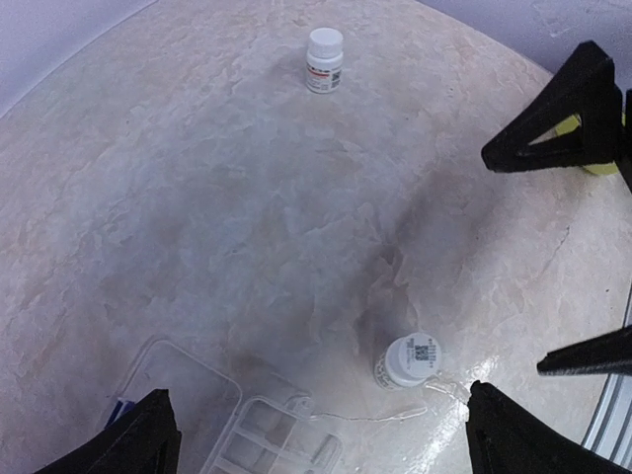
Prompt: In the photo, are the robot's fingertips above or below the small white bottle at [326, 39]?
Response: below

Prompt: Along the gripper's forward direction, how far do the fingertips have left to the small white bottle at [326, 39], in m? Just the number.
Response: 0.251

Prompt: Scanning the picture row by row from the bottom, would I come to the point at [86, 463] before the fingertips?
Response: yes

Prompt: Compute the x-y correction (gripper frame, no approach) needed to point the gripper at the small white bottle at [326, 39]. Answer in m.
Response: 0.008 to the right and 0.122 up

